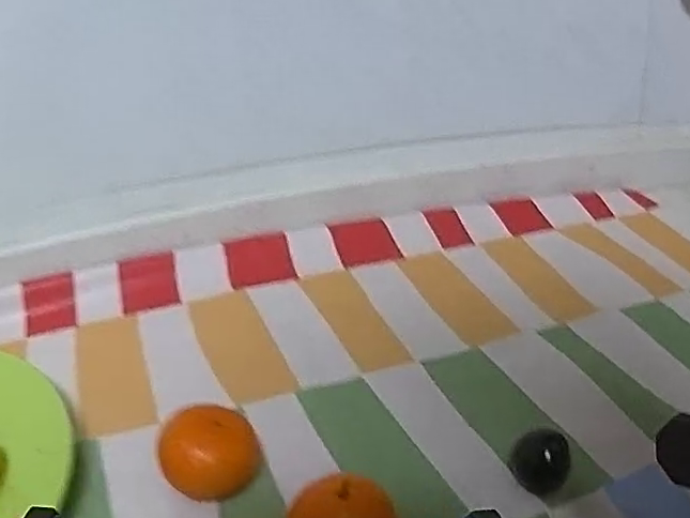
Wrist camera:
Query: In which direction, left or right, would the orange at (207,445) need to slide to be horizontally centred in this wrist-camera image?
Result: Right.
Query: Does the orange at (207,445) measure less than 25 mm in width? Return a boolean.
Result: False
